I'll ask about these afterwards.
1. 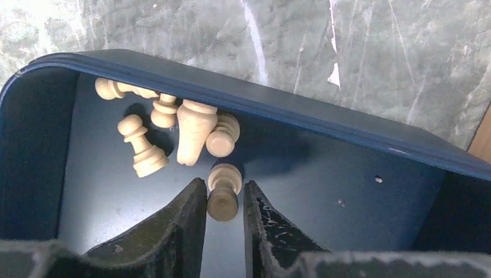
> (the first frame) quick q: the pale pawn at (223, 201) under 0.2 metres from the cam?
yes
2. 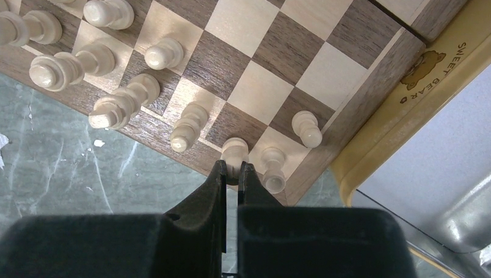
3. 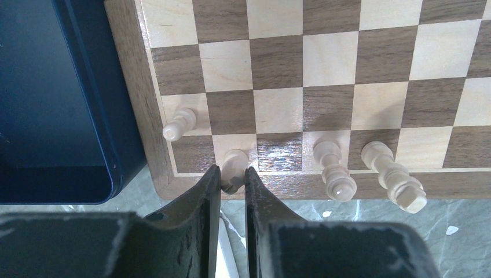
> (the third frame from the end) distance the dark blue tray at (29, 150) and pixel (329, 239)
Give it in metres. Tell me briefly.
0.145 metres or so.
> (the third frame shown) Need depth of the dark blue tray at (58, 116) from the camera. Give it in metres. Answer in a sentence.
The camera is 0.207 metres from the dark blue tray at (58, 116).
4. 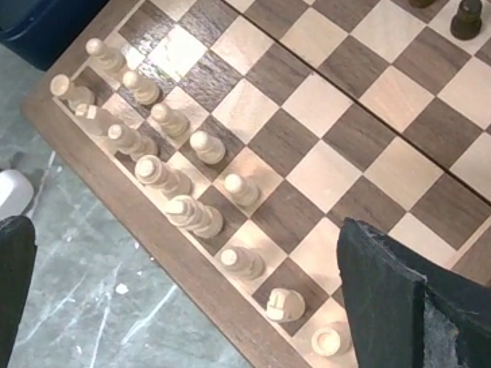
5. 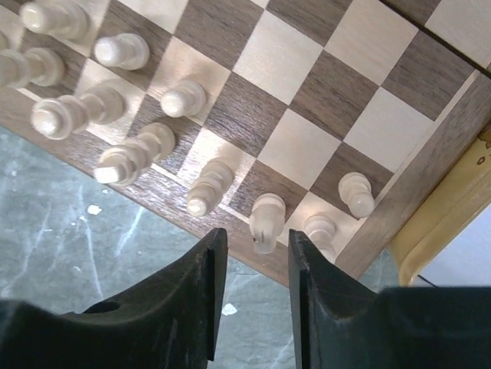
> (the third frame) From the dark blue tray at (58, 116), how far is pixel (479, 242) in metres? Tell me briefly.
About 0.374 metres apart.
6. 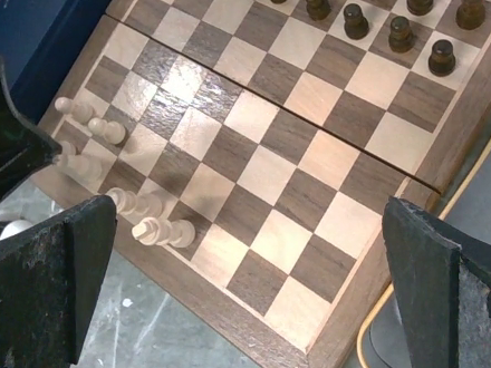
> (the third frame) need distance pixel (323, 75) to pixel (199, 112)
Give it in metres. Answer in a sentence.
It's about 0.082 metres.
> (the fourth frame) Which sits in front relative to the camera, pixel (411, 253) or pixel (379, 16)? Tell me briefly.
Pixel (411, 253), by the look of it.
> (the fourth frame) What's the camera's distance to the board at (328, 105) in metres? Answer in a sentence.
It's roughly 0.334 metres from the lens.
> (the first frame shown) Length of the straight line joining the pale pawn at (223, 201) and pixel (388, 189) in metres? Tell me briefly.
0.088 metres
